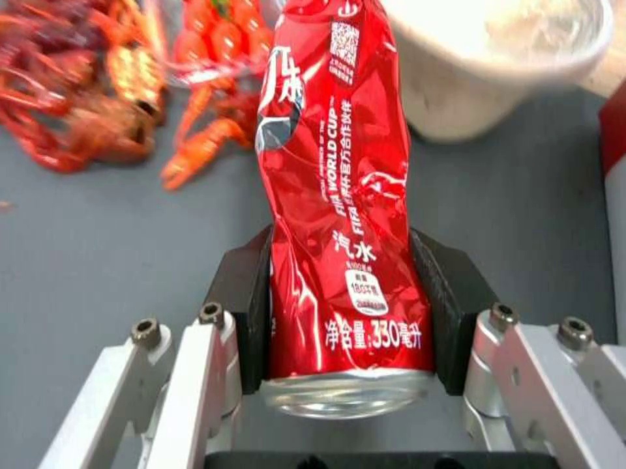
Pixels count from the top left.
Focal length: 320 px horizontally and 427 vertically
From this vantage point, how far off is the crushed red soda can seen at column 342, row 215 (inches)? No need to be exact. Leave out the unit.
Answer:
4
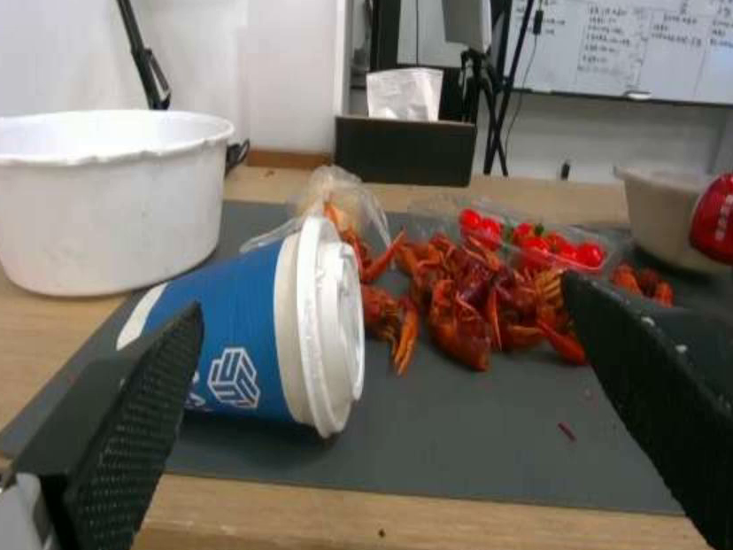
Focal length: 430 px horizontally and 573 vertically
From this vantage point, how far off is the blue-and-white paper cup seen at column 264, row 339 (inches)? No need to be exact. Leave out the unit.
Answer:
8
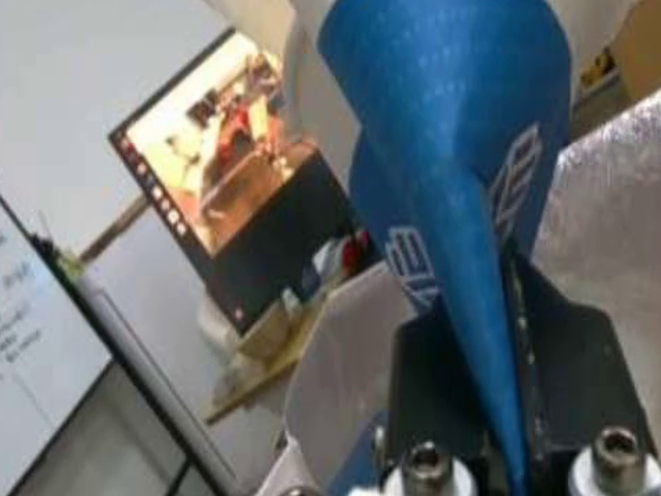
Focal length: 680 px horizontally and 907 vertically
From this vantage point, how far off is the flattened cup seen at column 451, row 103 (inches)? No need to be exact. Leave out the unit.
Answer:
4
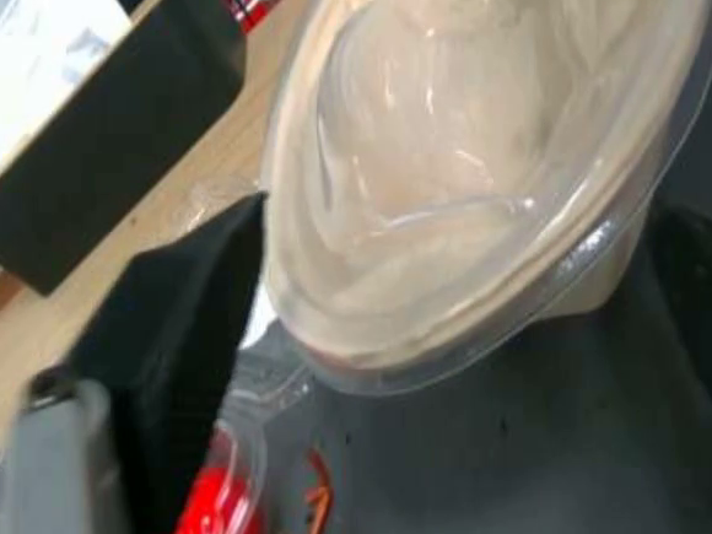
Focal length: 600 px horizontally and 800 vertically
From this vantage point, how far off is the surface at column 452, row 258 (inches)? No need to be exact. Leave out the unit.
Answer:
5
